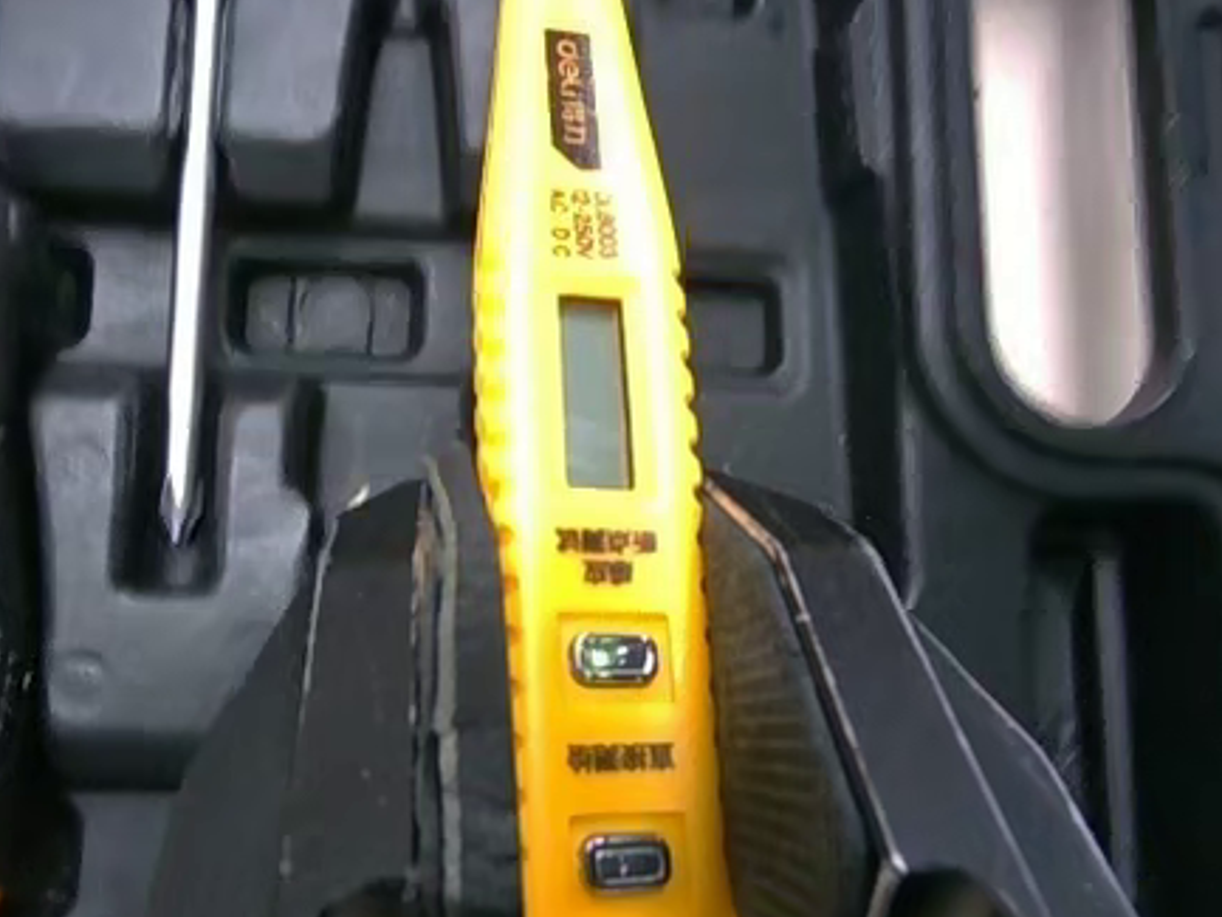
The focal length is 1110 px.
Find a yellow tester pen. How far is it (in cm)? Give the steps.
Pixel: (568, 444)
Edge pixels: (479, 405), (692, 384)
Size in the image = sqrt((692 - 479)**2 + (405 - 384)**2) = 214 px
Real size ~ 1.9 cm
Distance = focal length * real size / size in the image = 1110 * 1.9 / 214 = 9.9 cm
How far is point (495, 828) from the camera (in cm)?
6.1
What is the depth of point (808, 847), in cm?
6.5
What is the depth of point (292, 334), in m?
0.143
